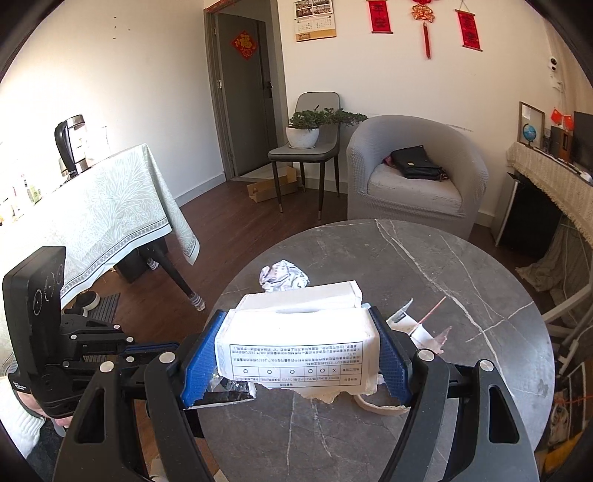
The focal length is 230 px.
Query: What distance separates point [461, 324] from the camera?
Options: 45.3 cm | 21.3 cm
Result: 21.3 cm
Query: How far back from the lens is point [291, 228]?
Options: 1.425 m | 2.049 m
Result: 1.425 m
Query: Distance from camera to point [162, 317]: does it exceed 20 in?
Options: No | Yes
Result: Yes
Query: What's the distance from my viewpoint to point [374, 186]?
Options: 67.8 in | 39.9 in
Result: 39.9 in
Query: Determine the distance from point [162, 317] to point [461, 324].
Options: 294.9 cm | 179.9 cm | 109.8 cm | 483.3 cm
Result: 109.8 cm
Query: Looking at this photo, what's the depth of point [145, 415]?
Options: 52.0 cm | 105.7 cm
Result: 52.0 cm
